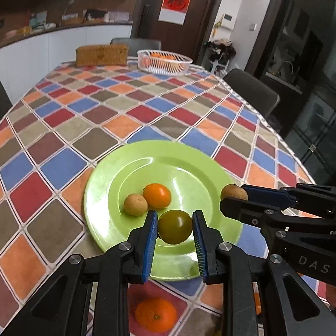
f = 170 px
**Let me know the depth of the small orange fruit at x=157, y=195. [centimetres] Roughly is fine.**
21 cm

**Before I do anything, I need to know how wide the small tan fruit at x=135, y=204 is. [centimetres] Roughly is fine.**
3 cm

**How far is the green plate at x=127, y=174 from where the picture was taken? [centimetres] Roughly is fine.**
24 cm

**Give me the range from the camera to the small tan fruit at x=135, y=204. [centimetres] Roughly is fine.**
20 cm

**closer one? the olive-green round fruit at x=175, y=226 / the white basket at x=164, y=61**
the olive-green round fruit

